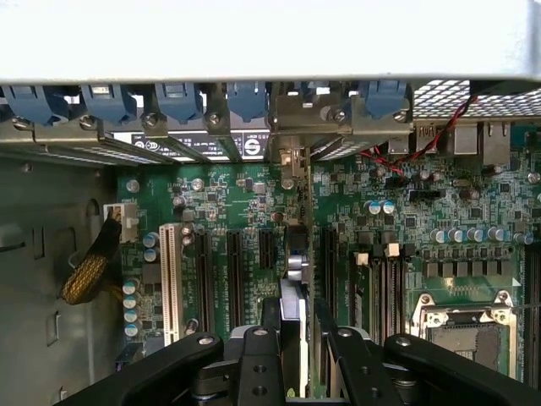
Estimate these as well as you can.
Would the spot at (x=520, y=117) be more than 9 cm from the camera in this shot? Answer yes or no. yes
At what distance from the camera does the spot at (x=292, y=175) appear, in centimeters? 20.6 cm
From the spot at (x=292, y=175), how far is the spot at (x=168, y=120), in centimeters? 11.0 cm
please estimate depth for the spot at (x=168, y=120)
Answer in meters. 0.106 m
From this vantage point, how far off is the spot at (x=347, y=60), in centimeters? 6.7 cm
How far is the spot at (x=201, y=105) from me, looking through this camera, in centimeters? 10.1 cm
